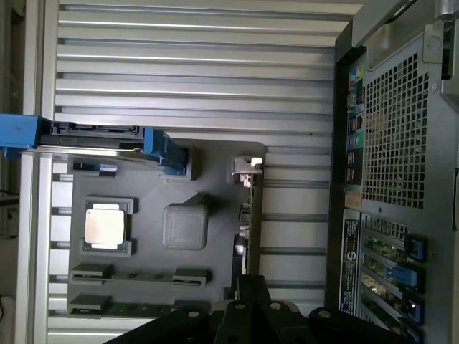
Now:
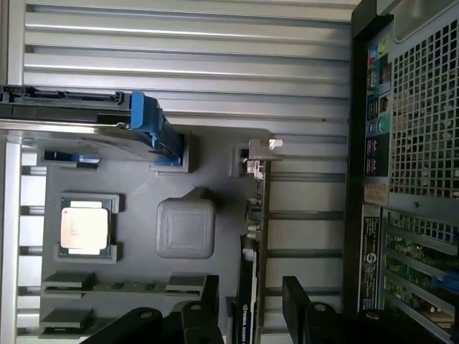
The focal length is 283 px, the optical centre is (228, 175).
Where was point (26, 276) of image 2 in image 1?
[56, 266]
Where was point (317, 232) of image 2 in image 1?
[305, 232]
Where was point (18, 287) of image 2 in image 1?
[49, 275]
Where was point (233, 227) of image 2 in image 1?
[229, 226]
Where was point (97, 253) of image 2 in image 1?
[115, 247]
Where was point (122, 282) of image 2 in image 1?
[136, 272]
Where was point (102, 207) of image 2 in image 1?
[119, 209]
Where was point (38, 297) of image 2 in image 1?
[66, 284]
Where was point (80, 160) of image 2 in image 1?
[101, 168]
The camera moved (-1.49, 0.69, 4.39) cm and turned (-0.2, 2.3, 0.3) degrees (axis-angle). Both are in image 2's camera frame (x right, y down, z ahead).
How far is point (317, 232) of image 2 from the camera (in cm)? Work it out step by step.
Same point in image 1: (305, 232)
Lens distortion: small
Corrected for the turn = (305, 232) rotated by (0.2, -2.3, -0.3) degrees = (293, 230)
Shift in x = 293 - 317 = -24 px
Pixels from centre = 293 - 228 = 65 px
Depth = (focal length * move right - pixels from centre * move ahead) / shift = (283 * (-1.49) - 65 * 4.39) / (-24) = (-421.67 - 285.35) / (-24) = -707.02 / (-24) = 29.5 cm
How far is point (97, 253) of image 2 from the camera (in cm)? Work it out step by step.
Same point in image 1: (115, 247)
Lens distortion: small
Corrected for the turn = (115, 247) rotated by (0.2, -2.3, -0.3) degrees = (102, 248)
Shift in x = 102 - 97 = 5 px, too small to triangulate
Depth by eye ~ 26.1 cm
